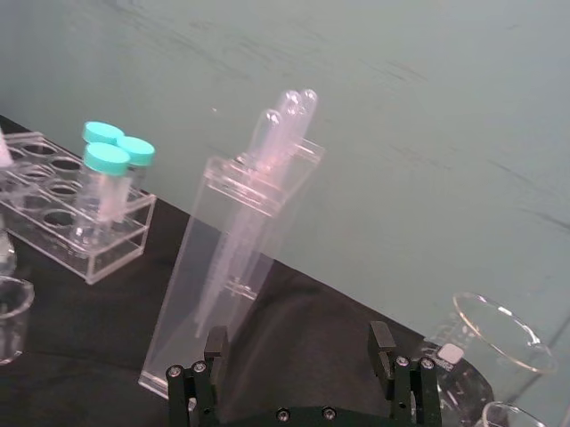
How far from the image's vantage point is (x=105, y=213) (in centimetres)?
31.1

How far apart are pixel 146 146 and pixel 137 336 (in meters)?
0.174

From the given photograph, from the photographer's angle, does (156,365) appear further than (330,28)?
No

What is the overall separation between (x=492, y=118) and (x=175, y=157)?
716 millimetres

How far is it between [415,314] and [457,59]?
0.579m

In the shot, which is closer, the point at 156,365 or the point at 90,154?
the point at 156,365

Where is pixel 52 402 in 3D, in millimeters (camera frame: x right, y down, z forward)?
(-155, 126, 233)

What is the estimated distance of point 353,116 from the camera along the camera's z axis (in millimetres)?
738

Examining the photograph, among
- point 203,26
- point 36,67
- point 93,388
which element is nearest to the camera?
point 93,388

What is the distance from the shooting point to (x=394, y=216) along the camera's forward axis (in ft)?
2.588

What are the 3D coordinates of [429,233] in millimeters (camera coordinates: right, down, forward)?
(325, 42, 778)

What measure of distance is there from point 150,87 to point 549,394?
3.978 ft

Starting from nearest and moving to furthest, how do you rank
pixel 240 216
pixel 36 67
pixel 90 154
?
pixel 240 216 < pixel 90 154 < pixel 36 67

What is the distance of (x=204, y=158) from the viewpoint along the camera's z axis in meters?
0.875

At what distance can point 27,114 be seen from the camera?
981mm

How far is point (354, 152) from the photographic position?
30.04 inches

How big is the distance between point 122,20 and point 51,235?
2.249 feet

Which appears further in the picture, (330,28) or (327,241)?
(327,241)

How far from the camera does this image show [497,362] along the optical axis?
297 mm

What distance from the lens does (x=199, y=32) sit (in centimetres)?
76.9

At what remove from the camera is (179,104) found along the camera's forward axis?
0.841 meters

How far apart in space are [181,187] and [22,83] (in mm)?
526

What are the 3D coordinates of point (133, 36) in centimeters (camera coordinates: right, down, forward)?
(-35.2, -41.8, 81.3)
